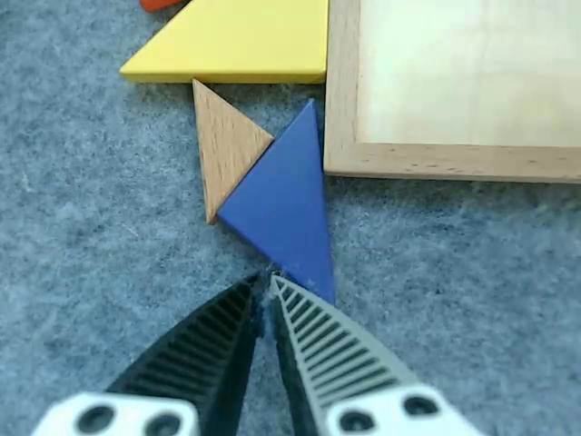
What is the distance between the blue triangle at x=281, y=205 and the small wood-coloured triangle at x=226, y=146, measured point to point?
Estimated: 2.6 cm.
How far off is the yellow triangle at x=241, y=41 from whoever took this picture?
Roughly 13.2 cm from the viewpoint.
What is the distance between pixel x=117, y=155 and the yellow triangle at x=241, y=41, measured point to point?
About 5.7 cm, straight-line.
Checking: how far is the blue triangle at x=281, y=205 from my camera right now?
About 12.7 cm.
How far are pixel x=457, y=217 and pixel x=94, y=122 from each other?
Looks like 12.6 cm.
